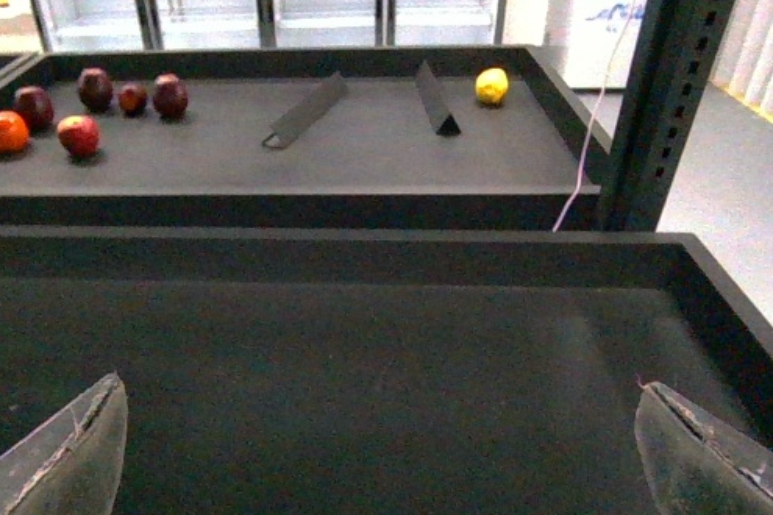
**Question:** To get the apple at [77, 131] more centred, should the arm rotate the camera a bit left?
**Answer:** Yes

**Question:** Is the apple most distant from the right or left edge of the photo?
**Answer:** Right

